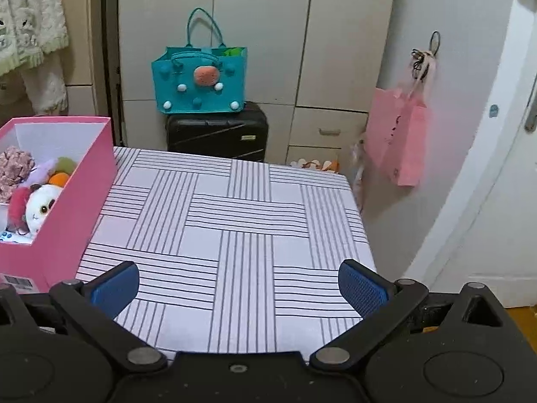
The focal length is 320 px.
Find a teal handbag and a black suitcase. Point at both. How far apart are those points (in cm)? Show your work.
Teal handbag: at (193, 79), depth ≈ 98.9 cm
Black suitcase: at (238, 135), depth ≈ 108.5 cm
Gap across the image ≈ 22.5 cm
Depth gap = 108.5 − 98.9 = 9.6 cm
Straight-line distance = √(gap across the image² + depth gap²) = √(22.5² + 9.6²) = 24.5 cm
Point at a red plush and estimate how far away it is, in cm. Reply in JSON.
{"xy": [19, 197], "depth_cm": 38.2}
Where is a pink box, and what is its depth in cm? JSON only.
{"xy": [50, 259], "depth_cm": 29.3}
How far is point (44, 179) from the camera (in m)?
0.438
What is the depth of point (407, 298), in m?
0.078
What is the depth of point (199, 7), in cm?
100.7
